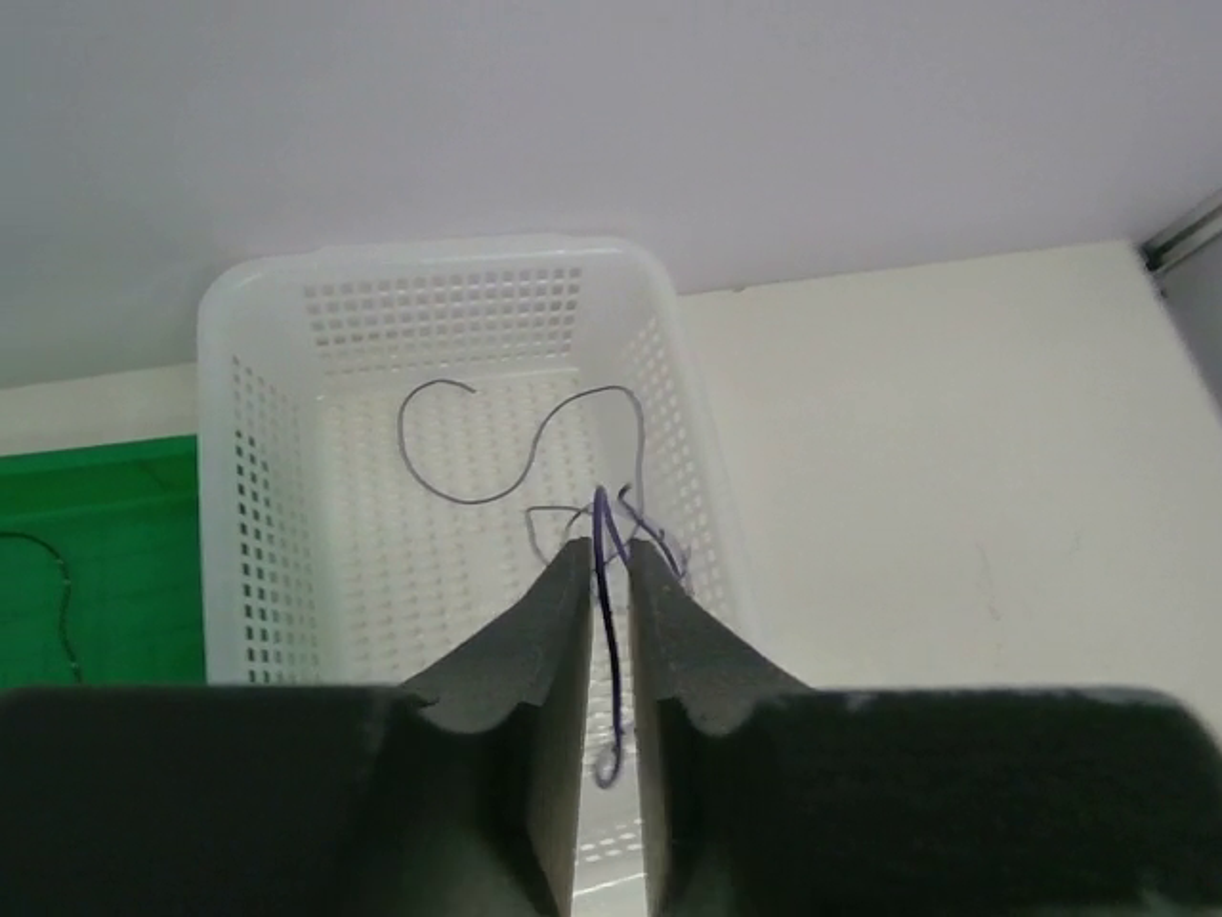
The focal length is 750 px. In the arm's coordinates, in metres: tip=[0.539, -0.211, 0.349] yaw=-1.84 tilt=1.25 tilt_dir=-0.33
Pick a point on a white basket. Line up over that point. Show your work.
White basket: at (346, 574)
Where the gripper would land: (495, 695)
Gap right in the picture ~ -0.094 m
Gap up in the picture ~ 0.070 m
Picture right, in the arm's axes = (cos(yaw), sin(yaw)) = (cos(-1.84), sin(-1.84)) = (-0.266, -0.964)
Picture up, in the arm's axes = (-sin(yaw), cos(yaw)) = (0.964, -0.266)
Move = gap right * picture right + gap up * picture up = -0.094 * (-0.266, -0.964) + 0.070 * (0.964, -0.266) = (0.092, 0.072) m
Target = tip + move = (0.539, -0.211) + (0.092, 0.072) = (0.631, -0.139) m
Distance to move = sqrt(0.092**2 + 0.072**2) = 0.117 m
Lined up before moving (within 0.02 m)? 0.117 >= 0.02, so no
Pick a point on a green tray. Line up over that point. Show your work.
Green tray: at (117, 507)
Where the gripper would land: (495, 695)
Gap right in the picture ~ -0.232 m
Gap up in the picture ~ 0.106 m
Picture right, in the arm's axes = (cos(yaw), sin(yaw)) = (cos(-1.84), sin(-1.84)) = (-0.266, -0.964)
Picture up, in the arm's axes = (-sin(yaw), cos(yaw)) = (0.964, -0.266)
Move = gap right * picture right + gap up * picture up = -0.232 * (-0.266, -0.964) + 0.106 * (0.964, -0.266) = (0.164, 0.195) m
Target = tip + move = (0.539, -0.211) + (0.164, 0.195) = (0.703, -0.016) m
Distance to move = sqrt(0.164**2 + 0.195**2) = 0.255 m
Lined up before moving (within 0.02 m)? 0.255 >= 0.02, so no
